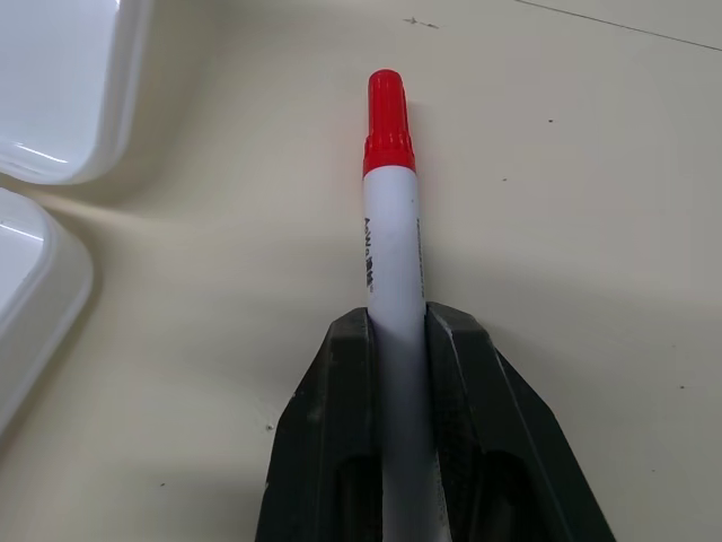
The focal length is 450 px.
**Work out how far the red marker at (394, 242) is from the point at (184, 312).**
5.5 cm

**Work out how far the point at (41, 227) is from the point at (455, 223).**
10.6 cm

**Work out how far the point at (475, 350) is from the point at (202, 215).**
8.2 cm

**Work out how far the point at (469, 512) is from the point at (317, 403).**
2.8 cm

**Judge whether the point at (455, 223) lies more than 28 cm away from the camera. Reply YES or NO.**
NO

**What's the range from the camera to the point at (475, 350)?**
7.3 cm

